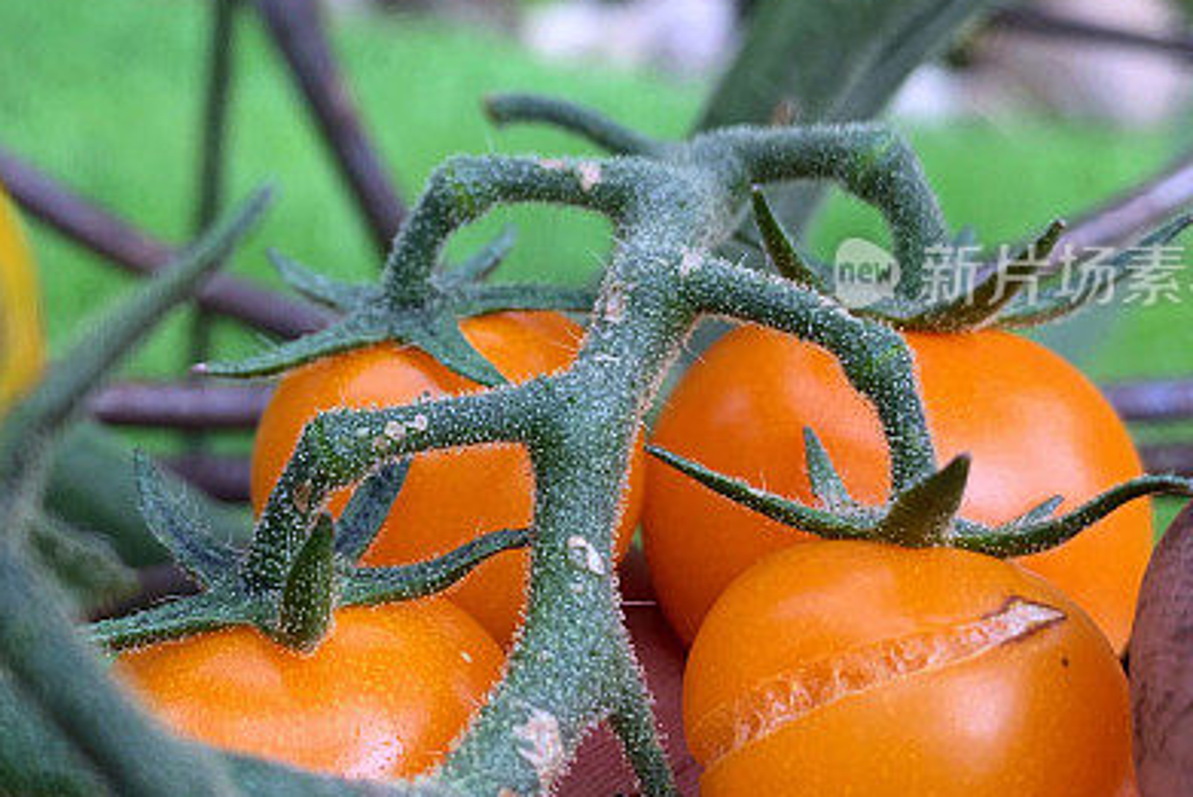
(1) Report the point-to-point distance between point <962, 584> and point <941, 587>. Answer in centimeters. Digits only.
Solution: 0.1
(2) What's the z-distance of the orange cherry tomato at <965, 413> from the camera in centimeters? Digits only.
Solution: 17.2
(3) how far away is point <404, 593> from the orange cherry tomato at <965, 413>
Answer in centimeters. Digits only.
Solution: 3.2
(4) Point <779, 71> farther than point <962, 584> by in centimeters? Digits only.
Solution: 3.8
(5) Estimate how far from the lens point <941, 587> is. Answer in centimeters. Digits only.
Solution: 16.3
